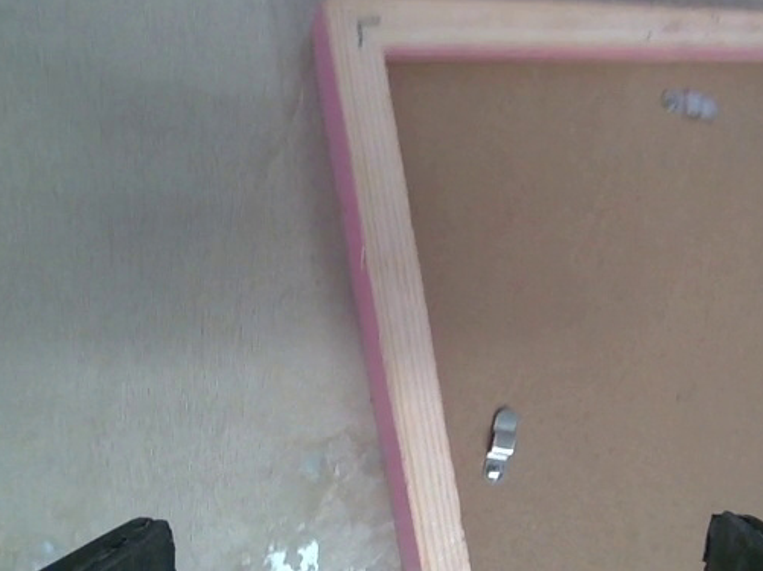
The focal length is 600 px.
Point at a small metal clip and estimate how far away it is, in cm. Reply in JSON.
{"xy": [507, 419], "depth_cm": 19.2}
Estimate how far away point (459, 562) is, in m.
0.17
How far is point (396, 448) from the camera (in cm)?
17.1
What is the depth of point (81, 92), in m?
0.15
